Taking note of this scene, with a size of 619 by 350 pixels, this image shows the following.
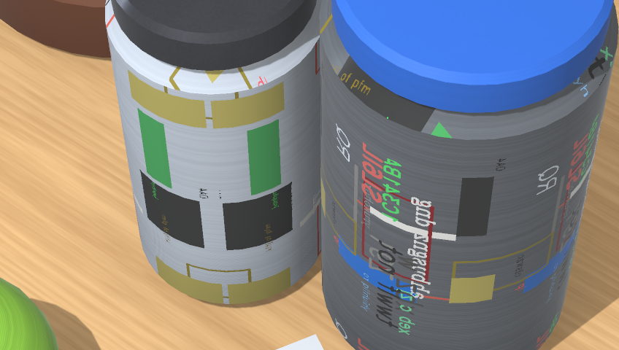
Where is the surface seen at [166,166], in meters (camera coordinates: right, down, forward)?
(-0.041, -0.002, 0.504)

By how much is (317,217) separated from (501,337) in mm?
70

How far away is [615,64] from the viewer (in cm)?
62.0

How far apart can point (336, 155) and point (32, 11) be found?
174 mm

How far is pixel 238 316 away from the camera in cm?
56.3

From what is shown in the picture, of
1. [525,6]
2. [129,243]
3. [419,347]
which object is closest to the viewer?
[525,6]

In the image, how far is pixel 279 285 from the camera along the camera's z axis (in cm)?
55.7

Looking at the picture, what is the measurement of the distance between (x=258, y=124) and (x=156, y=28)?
4.4 cm

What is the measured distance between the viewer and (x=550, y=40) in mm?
430

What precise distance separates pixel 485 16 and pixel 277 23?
58 millimetres

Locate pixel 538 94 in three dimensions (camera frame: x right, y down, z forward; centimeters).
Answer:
(5.6, -2.0, 43.3)

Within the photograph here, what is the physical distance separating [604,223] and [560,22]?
16.2 cm

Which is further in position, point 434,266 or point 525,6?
point 434,266

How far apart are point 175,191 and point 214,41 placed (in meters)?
0.070

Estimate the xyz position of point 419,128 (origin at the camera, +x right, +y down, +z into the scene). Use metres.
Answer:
(0.027, -0.011, 0.439)

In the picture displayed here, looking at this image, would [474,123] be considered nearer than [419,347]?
Yes

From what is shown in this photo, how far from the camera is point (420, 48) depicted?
0.429 m

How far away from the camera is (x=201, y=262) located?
540mm

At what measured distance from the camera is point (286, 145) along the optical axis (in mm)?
500

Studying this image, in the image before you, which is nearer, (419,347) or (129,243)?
(419,347)

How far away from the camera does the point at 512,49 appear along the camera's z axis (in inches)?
16.86

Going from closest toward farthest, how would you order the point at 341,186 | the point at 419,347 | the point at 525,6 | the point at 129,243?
the point at 525,6 → the point at 341,186 → the point at 419,347 → the point at 129,243

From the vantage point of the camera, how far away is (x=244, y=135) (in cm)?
48.7
